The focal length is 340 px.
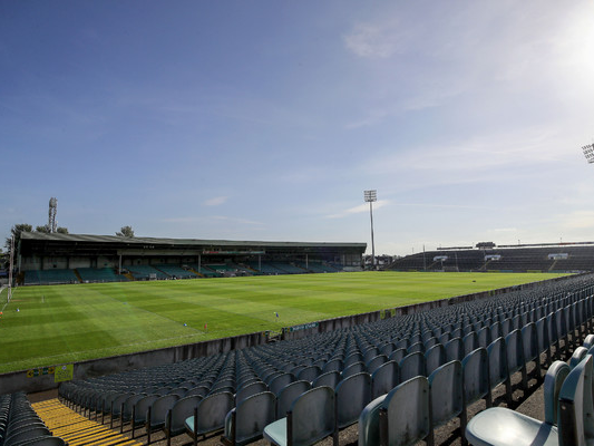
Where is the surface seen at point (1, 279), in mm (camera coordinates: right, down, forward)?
(-52346, 10080, 57378)

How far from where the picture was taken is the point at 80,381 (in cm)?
1200

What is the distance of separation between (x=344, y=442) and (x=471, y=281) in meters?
50.9

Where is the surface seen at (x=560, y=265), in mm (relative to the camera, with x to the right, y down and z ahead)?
(58208, 9682, 77163)

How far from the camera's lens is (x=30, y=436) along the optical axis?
12.0 ft

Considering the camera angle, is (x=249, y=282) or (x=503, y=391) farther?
(x=249, y=282)

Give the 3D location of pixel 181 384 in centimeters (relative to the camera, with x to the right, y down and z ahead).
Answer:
(-256, 356, 729)

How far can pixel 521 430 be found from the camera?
85.9 inches

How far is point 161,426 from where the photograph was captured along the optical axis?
5.71m

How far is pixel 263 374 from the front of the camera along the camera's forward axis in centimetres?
673

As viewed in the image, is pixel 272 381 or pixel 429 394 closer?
pixel 429 394

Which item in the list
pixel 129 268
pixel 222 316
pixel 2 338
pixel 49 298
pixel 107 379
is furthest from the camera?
pixel 129 268

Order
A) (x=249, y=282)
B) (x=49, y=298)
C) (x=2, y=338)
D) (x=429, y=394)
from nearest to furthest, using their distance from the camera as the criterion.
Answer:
1. (x=429, y=394)
2. (x=2, y=338)
3. (x=49, y=298)
4. (x=249, y=282)

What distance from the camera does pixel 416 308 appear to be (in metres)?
23.3

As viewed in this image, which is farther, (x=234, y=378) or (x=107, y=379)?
(x=107, y=379)

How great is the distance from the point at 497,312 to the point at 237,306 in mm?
20788

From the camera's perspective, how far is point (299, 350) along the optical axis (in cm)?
1061

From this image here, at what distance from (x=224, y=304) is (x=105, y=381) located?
57.2 ft

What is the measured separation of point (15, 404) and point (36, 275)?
6294 centimetres

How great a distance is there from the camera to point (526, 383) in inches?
180

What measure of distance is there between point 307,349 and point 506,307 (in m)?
7.65

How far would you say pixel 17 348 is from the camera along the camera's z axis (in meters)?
16.0

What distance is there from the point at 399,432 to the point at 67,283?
211ft
